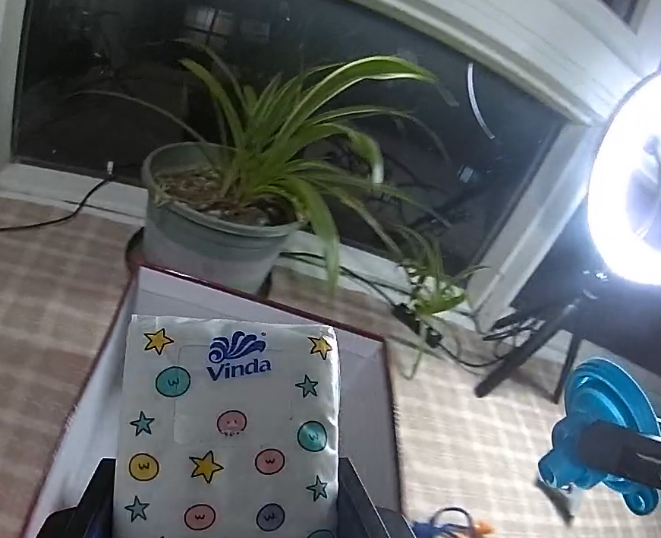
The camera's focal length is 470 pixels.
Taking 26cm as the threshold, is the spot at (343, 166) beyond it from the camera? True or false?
True
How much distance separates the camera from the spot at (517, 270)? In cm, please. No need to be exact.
61cm
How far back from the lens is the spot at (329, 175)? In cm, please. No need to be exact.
46cm
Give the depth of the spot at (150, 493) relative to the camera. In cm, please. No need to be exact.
9cm
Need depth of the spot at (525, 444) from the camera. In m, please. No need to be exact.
0.50m
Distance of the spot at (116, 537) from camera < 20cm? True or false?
True
